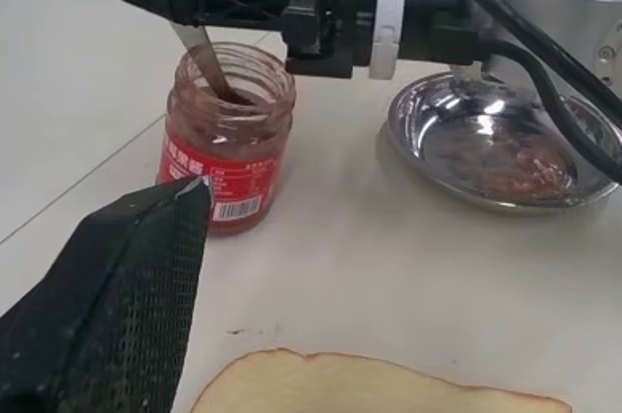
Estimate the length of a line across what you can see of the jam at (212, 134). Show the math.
Actual size ~ 5.6 cm
Endpoints: (166, 122), (282, 153)
Size in pixels = sqrt((282 - 166)**2 + (153 - 122)**2) = 120 px
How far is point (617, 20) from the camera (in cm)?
22.4
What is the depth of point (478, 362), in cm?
26.1
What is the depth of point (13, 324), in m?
0.062
